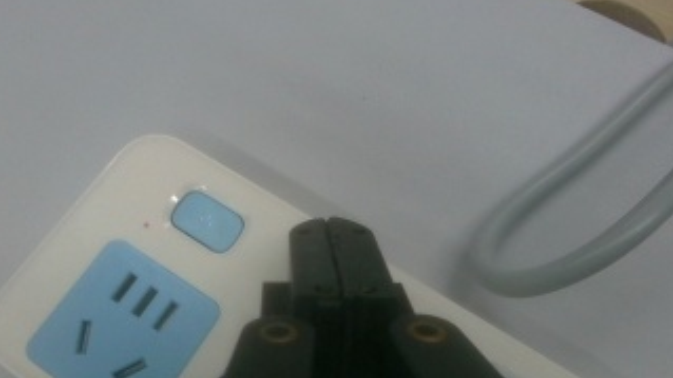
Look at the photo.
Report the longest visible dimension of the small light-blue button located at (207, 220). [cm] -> Roughly 1.9 centimetres at its longest.
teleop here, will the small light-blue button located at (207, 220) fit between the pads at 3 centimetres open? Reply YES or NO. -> YES.
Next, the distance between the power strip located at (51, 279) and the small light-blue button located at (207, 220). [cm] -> Just about 4.0 centimetres.
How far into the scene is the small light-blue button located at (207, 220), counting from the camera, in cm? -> That's 11.8 centimetres.
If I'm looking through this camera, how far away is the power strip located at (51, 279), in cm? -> Depth: 11.2 centimetres.
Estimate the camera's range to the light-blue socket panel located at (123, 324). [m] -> 0.108 metres or so.
